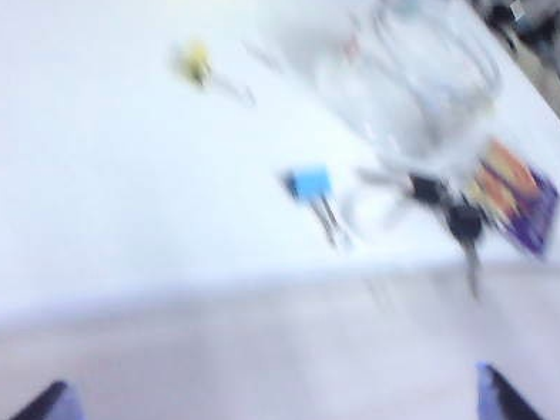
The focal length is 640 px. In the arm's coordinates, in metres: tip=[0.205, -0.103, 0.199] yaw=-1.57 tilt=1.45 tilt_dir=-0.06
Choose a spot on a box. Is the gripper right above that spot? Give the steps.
Box: pixel (418, 67)
Going straight down, the gripper lands: below the picture
Error right in the picture ≈ 0.109 m
Error up in the picture ≈ 0.295 m
Picture right, in the arm's axes = (cos(yaw), sin(yaw)) = (cos(-1.57), sin(-1.57)) = (0.001, -1.000)
Picture up, in the arm's axes = (-sin(yaw), cos(yaw)) = (1.000, 0.001)
Move = error right · picture right + error up · picture up = 0.109 · (0.001, -1.000) + 0.295 · (1.000, 0.001) = (0.295, -0.109) m
Target = tip + move = (0.205, -0.103) + (0.295, -0.109) = (0.500, -0.212) m
Length of the move = √(0.295² + (-0.109)²) = 0.314 m
Lined up (within 0.02 m)? 0.314 ≥ 0.02, so no
